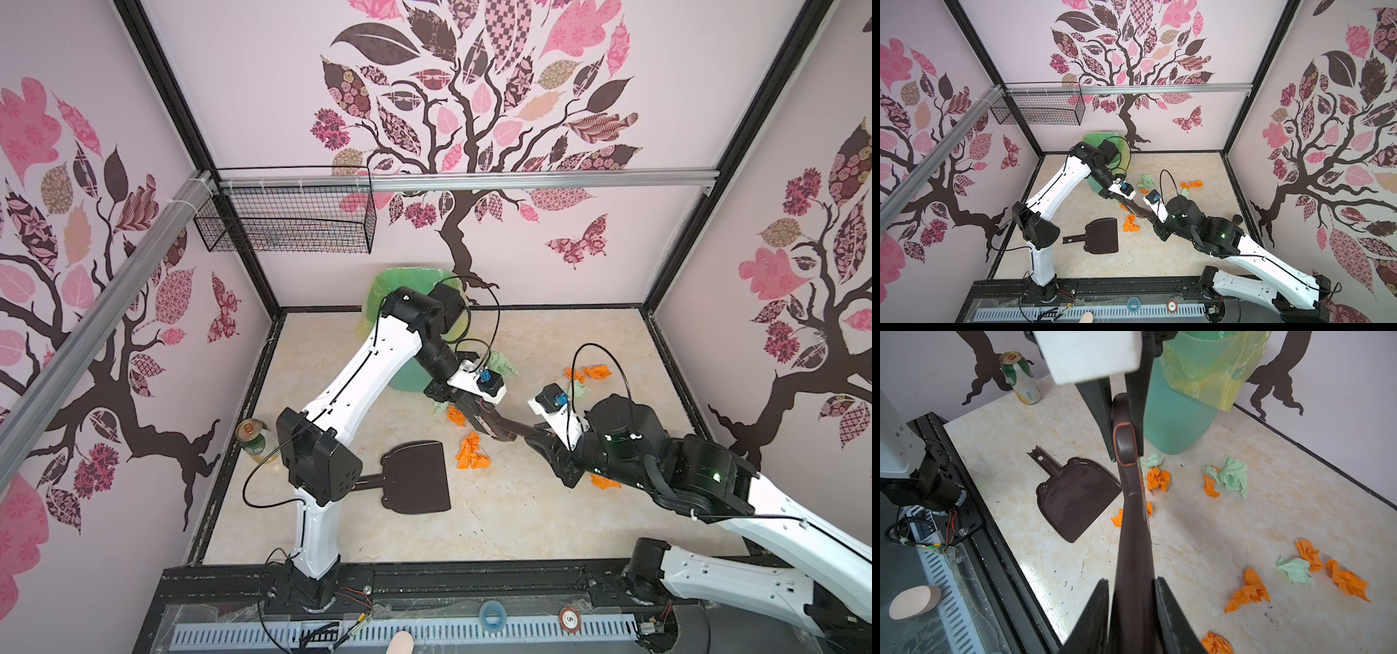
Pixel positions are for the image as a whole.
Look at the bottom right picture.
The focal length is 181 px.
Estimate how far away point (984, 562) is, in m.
0.358
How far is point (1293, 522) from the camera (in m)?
0.405
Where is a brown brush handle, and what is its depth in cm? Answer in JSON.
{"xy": [1133, 526], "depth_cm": 11.3}
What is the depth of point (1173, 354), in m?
0.275
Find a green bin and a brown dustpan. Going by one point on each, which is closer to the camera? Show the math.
Green bin: at (1176, 414), depth ≈ 37.0 cm
Brown dustpan: at (1072, 498), depth ≈ 41.2 cm
Comparison: 37.0 < 41.2
Answer: green bin
